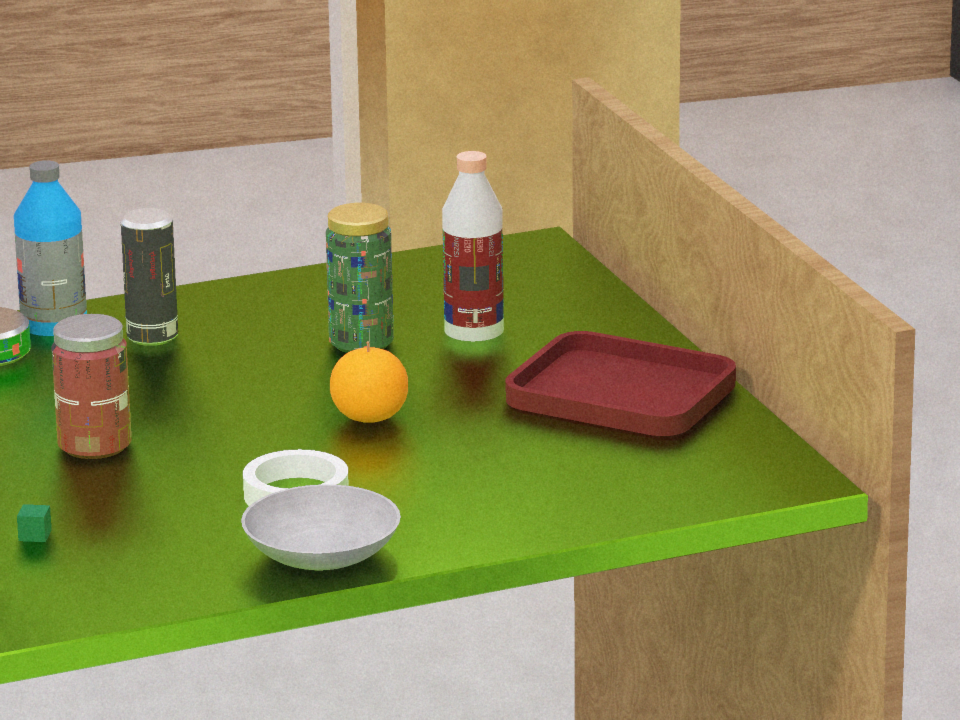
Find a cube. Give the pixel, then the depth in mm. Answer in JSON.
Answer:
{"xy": [34, 523], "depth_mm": 3468}

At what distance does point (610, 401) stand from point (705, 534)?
285mm

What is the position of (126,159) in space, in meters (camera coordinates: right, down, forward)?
(-0.623, -0.353, 6.688)

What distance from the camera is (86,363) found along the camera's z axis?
3595 mm

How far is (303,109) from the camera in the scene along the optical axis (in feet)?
22.133

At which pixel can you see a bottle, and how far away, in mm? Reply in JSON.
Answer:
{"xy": [49, 252], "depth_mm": 3886}

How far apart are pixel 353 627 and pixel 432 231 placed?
76.3 centimetres

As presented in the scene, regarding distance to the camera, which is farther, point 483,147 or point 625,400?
point 483,147

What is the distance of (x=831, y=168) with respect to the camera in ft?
21.650

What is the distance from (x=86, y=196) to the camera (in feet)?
21.396

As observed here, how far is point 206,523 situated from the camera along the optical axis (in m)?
3.506

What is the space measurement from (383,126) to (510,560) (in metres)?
2.124

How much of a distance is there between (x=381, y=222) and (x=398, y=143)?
1.671m

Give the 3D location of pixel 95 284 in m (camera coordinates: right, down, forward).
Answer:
(-0.623, -0.122, 6.150)

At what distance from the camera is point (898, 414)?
3.513m

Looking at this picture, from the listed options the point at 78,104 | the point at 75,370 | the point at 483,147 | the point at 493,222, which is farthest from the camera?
the point at 78,104

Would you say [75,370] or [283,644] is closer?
[75,370]

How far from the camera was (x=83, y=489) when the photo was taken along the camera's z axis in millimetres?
3578

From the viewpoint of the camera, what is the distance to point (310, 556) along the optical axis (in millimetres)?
3368
